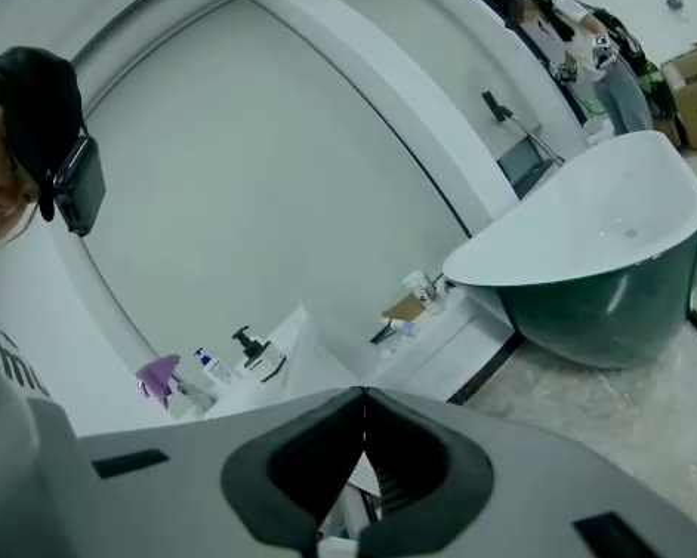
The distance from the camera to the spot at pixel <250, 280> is 91.7 cm.
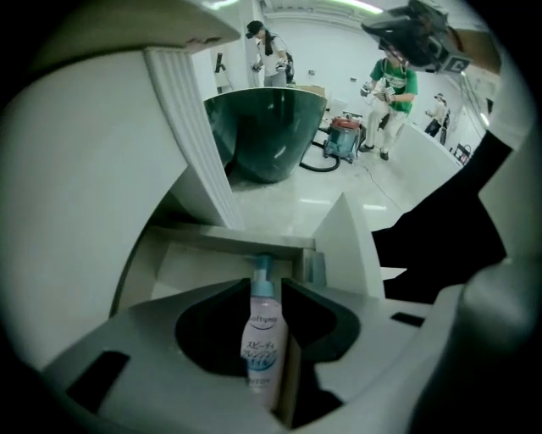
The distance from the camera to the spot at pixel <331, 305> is 5.6 cm.
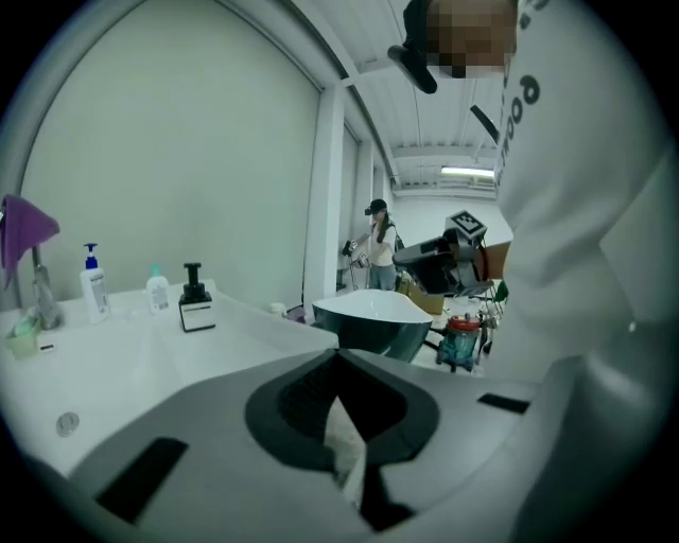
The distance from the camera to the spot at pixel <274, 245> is 107.9 cm.
